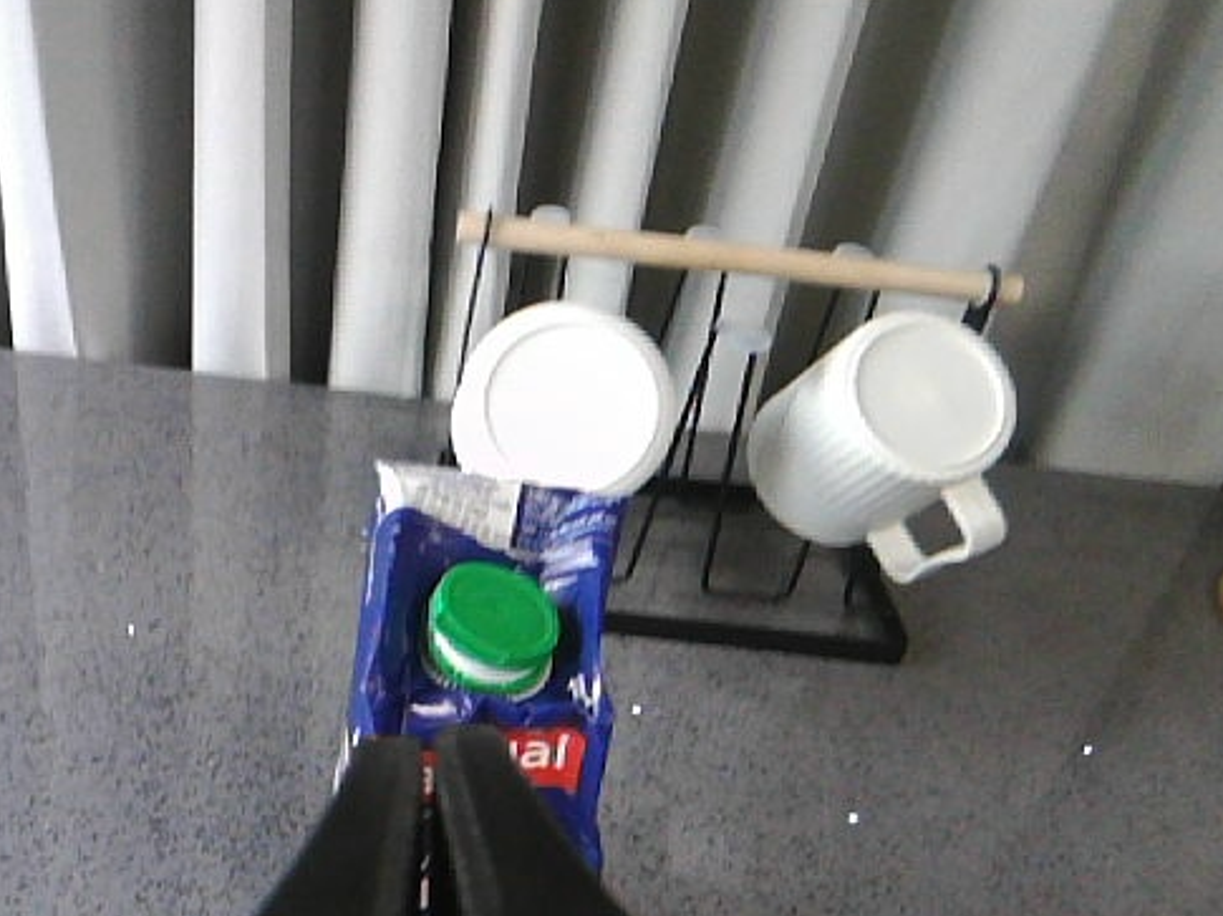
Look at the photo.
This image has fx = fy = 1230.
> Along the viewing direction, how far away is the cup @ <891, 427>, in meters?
0.491 meters
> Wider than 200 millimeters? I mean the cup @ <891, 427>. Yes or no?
no
